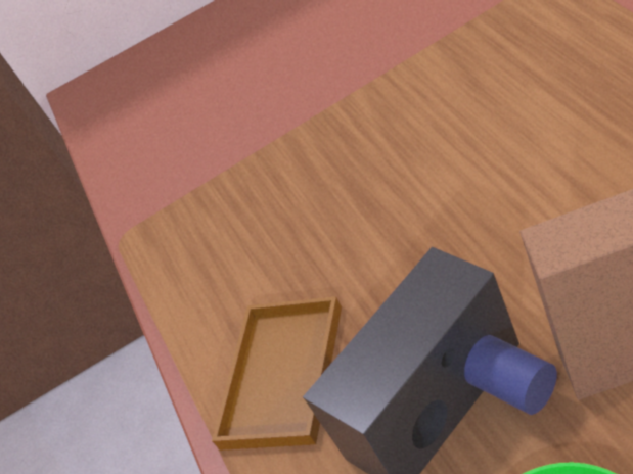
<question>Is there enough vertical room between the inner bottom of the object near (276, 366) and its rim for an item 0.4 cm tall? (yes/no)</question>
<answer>yes</answer>
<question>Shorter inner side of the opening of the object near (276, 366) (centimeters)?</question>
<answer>5.9 cm</answer>
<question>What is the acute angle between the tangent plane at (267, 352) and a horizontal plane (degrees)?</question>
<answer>0 degrees</answer>
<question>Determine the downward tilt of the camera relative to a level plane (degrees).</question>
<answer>42 degrees</answer>
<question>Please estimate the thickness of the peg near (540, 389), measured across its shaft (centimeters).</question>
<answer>3.0 cm</answer>
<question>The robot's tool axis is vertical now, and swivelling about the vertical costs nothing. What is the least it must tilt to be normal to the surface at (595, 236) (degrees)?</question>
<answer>0 degrees</answer>
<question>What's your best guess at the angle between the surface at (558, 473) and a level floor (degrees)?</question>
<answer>71 degrees</answer>
